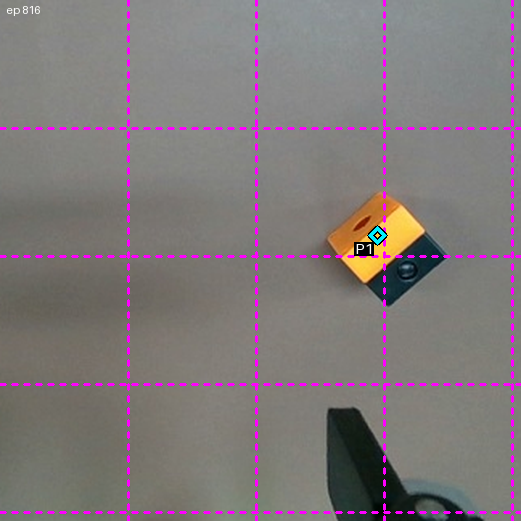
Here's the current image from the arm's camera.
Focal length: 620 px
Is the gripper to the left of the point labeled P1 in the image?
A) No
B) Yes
B)
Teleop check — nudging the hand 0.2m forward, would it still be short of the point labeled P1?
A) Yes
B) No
A)
